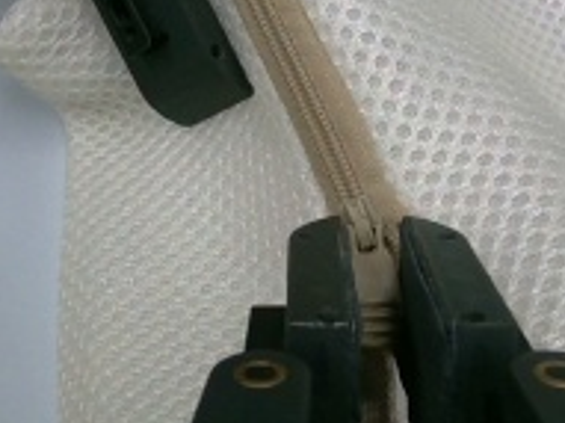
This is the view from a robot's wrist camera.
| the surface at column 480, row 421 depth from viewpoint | 7.2 cm |
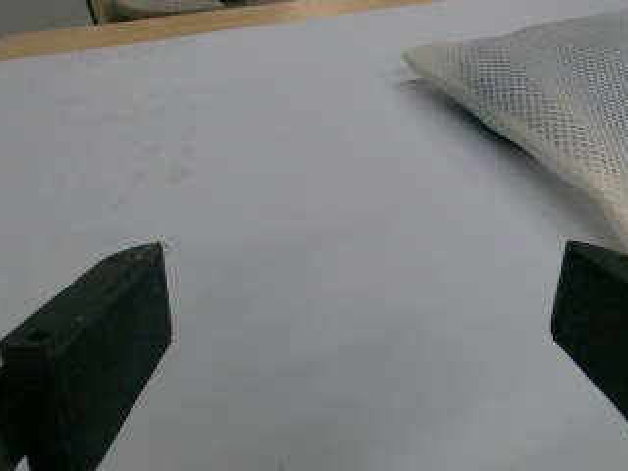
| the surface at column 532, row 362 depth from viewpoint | 17.0 cm |
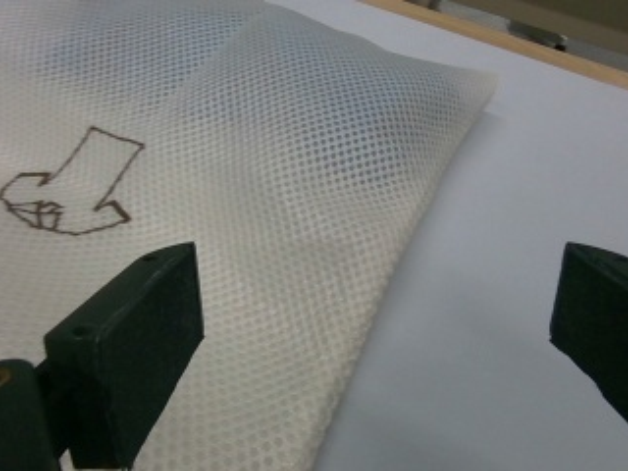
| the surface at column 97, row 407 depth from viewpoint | 6.5 cm |
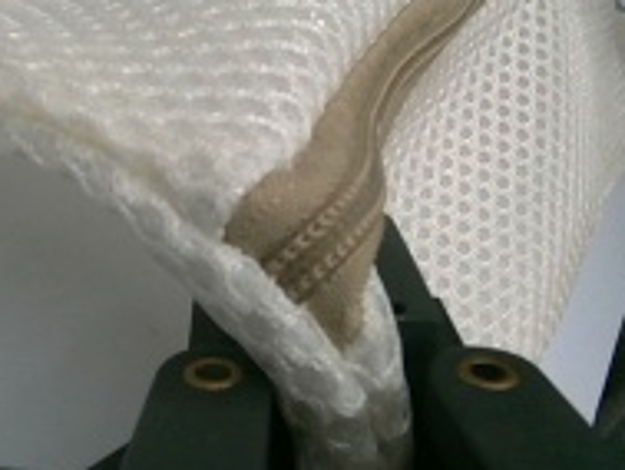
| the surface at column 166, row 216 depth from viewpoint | 6.9 cm |
